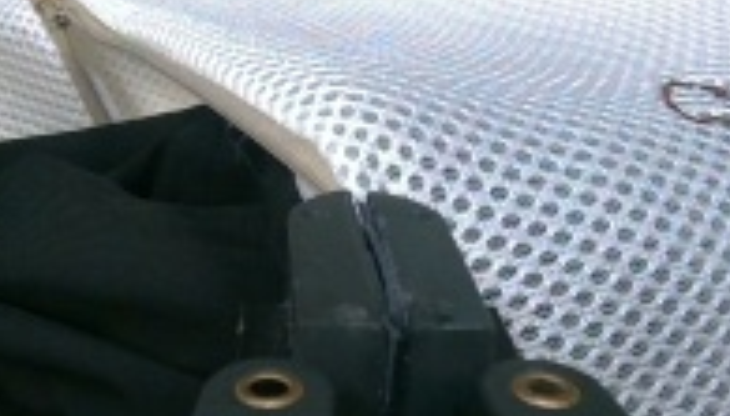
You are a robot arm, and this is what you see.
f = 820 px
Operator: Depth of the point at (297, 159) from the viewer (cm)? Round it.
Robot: 15 cm
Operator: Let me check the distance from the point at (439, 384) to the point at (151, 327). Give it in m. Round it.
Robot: 0.11 m
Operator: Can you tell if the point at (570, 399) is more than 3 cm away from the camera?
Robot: yes
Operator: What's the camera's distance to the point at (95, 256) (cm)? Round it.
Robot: 18 cm
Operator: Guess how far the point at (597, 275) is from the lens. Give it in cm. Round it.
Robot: 15 cm
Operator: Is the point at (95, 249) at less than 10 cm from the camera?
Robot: no
